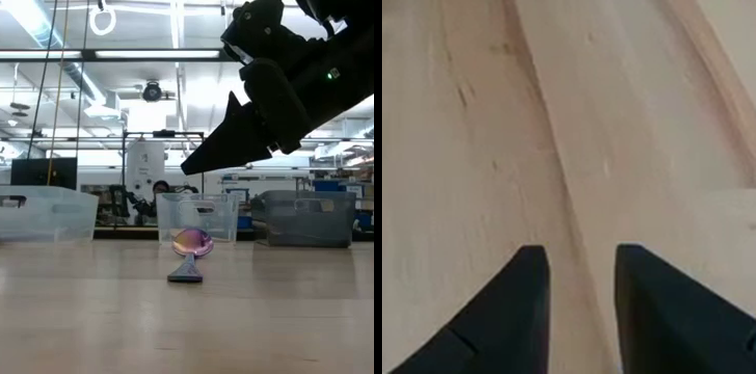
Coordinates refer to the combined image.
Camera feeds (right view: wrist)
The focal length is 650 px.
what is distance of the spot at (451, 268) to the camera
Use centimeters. The camera is 20 centimeters from the spot at (451, 268).
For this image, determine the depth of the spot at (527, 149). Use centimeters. 23 centimeters or so.
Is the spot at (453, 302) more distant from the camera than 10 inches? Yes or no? No
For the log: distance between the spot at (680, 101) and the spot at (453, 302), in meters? roughly 0.13 meters
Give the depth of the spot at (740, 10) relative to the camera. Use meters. About 0.32 meters from the camera.
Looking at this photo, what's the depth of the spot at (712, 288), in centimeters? The spot at (712, 288) sits about 22 centimeters away.
